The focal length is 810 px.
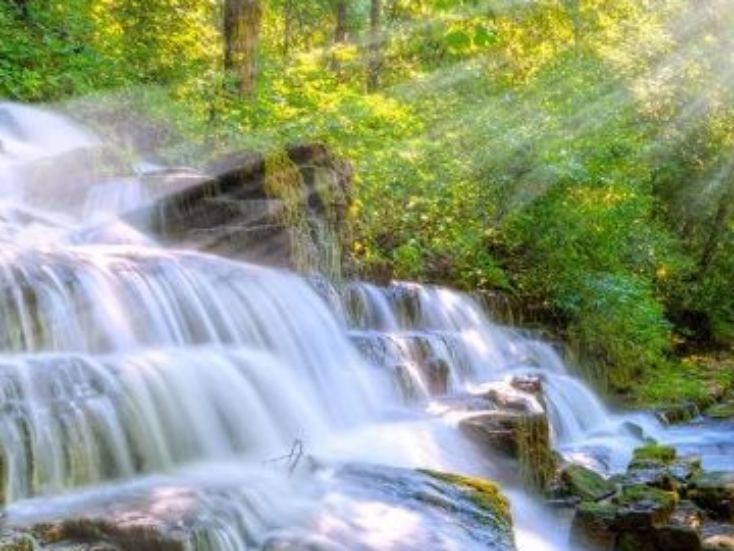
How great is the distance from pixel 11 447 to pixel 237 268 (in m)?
3.65

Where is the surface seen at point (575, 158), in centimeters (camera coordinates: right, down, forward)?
(335, -188, 1258)

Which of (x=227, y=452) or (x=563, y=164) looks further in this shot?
(x=563, y=164)

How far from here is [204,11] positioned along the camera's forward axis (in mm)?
18421

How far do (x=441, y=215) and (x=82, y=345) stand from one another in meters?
6.88

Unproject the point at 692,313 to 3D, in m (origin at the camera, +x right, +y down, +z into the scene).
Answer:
(7.86, 0.93, 18.61)

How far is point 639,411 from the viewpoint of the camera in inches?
427

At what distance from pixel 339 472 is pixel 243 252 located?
416 cm

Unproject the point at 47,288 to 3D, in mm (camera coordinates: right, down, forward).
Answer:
(-2247, 90, 6333)

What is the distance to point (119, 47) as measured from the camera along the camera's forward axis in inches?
611

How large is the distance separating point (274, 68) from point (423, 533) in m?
11.8

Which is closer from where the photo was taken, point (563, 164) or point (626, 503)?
point (626, 503)

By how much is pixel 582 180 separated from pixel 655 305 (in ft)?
9.23

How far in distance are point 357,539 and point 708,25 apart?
19472mm

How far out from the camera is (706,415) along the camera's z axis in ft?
35.4

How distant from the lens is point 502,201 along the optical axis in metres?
12.7

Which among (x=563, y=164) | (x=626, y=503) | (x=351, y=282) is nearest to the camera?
(x=626, y=503)

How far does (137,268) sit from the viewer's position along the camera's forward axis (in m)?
7.19

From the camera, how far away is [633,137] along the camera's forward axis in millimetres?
15355

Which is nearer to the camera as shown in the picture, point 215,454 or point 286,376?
point 215,454

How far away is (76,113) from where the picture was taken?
1318 cm

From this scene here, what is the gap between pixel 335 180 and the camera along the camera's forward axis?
1010 cm

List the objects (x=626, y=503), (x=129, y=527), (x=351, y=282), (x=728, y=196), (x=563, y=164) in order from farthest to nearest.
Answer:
(x=728, y=196), (x=563, y=164), (x=351, y=282), (x=626, y=503), (x=129, y=527)
